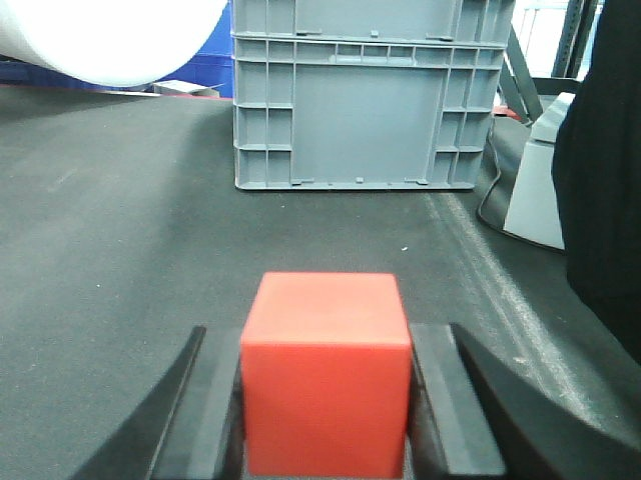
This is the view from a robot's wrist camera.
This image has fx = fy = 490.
longest extent of the grey plastic crate: 38.5cm
the grey plastic crate z distance from camera: 73.6cm
the grey plastic crate measured width: 21.7cm
the red magnetic block distance from lens: 9.3cm
